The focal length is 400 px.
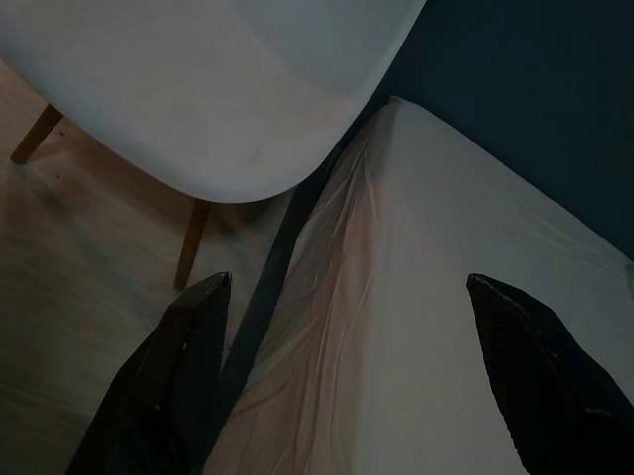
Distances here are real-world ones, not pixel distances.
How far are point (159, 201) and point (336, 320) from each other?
548 millimetres

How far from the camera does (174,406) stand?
68 millimetres

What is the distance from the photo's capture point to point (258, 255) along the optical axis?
88.5 centimetres

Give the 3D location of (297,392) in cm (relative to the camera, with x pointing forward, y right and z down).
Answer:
(41.6, -1.9, 17.1)

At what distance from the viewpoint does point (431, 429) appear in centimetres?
37.6

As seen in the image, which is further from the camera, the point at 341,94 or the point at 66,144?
the point at 66,144

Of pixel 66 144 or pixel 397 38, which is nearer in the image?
pixel 397 38

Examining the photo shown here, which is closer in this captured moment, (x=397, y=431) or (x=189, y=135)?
(x=397, y=431)

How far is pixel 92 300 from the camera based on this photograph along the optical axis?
0.733 meters

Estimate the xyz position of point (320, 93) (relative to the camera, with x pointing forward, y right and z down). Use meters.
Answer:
(0.551, 0.006, -0.189)

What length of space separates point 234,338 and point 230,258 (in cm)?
17.1

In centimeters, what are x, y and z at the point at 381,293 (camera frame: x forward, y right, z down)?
(44.2, 7.3, 7.1)

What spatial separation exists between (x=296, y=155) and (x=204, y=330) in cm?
40.7

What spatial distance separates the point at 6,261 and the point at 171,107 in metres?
0.507

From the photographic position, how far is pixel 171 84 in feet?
1.494

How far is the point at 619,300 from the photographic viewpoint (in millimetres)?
790

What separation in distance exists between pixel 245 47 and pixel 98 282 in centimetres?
50.9

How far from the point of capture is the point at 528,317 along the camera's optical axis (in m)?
0.084

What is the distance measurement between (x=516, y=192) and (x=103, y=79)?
2.373 ft

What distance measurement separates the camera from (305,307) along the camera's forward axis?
0.512 m

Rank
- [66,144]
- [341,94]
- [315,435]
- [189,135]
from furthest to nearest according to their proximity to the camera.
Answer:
[66,144]
[341,94]
[189,135]
[315,435]

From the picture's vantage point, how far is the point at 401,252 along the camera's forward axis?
1.613 feet

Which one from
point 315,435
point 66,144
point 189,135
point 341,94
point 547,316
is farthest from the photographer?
point 66,144
